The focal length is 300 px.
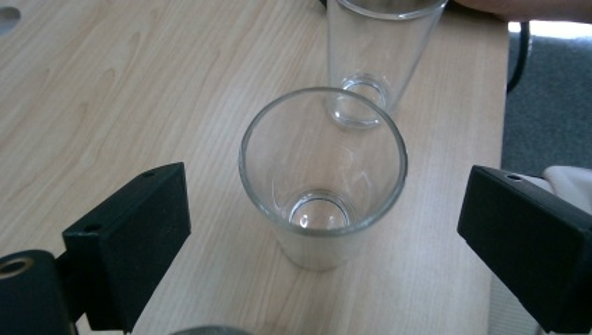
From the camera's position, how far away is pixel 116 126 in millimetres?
262

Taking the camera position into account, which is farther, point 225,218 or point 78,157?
point 78,157

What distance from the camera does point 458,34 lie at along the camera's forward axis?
0.28m

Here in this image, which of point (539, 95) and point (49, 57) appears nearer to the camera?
point (49, 57)

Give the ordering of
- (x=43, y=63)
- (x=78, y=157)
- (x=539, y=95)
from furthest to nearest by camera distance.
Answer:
1. (x=539, y=95)
2. (x=43, y=63)
3. (x=78, y=157)

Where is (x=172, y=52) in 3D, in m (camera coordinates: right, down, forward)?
(-0.121, -0.113, 0.295)

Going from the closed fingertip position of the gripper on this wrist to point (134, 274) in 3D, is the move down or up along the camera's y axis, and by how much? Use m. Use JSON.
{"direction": "down", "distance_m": 0.017}

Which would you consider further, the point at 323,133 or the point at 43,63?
the point at 43,63

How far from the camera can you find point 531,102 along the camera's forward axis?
94.4 centimetres

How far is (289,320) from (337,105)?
0.14m

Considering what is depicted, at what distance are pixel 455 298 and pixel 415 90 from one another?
0.16 metres

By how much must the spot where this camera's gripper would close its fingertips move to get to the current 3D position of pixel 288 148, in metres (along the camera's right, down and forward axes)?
(-0.014, -0.017, 0.043)

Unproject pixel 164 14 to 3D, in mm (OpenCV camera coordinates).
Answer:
(-140, -163, 319)

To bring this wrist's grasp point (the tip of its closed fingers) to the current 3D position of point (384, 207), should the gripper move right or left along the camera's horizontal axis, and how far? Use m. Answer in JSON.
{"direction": "right", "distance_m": 0.021}

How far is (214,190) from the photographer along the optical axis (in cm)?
23.1

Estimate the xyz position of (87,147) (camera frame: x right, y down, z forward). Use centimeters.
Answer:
(-17.7, -1.7, 25.4)

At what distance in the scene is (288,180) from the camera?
189mm

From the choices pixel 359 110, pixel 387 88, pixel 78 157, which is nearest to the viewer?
pixel 359 110

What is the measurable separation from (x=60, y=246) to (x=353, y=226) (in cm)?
22.7

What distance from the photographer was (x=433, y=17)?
152mm

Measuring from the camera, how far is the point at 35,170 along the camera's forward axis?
0.25 m

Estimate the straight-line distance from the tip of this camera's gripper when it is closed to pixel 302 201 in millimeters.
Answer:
104

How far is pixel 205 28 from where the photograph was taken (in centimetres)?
30.6

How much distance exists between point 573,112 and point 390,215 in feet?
3.52

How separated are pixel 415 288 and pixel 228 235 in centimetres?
13.0

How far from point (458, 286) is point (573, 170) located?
209 mm

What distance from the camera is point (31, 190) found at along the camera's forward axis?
9.46 inches
